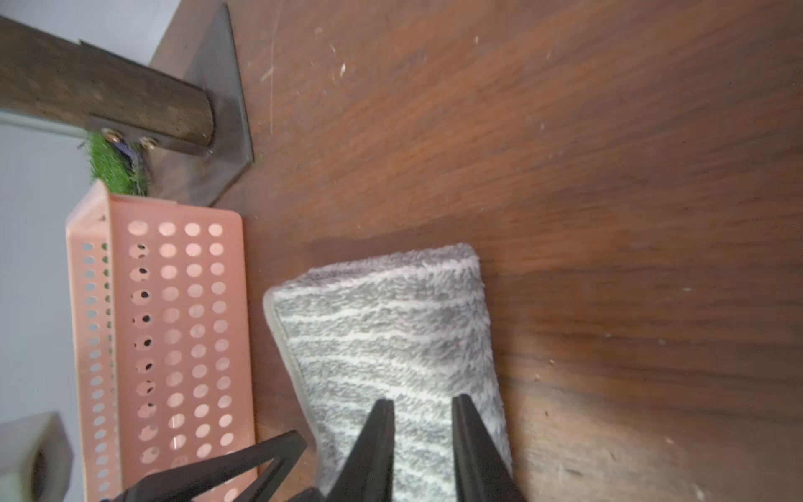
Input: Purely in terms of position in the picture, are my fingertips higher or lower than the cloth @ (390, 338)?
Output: The fingertips are lower in the picture.
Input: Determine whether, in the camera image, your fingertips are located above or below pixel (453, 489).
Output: The fingertips appear above pixel (453, 489) in the camera image.
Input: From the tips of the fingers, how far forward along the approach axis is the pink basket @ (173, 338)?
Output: About 3.7 inches, forward only.
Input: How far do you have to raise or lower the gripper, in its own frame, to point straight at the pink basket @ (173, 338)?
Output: It's 2.2 inches down.
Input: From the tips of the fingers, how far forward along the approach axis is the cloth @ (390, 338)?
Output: About 1.3 inches, forward only.
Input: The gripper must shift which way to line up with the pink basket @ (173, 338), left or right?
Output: Left!
